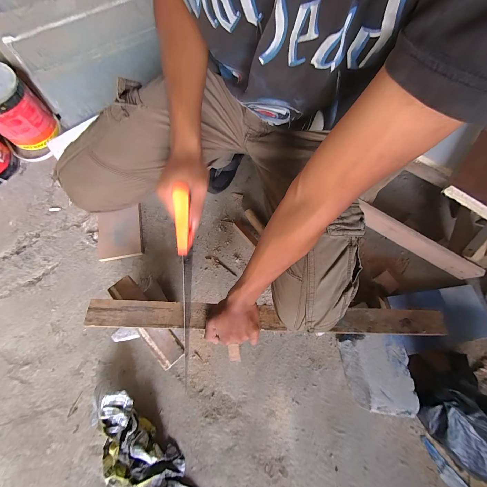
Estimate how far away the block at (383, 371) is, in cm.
50.0
